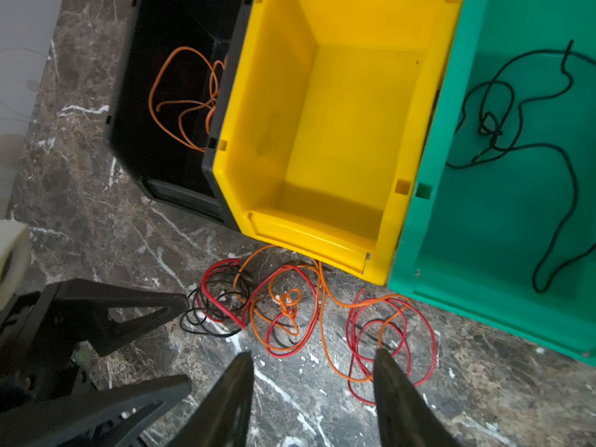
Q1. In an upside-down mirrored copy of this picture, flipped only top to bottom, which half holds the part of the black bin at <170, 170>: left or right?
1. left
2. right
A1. 1

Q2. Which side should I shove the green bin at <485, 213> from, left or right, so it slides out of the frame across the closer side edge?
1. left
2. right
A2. 1

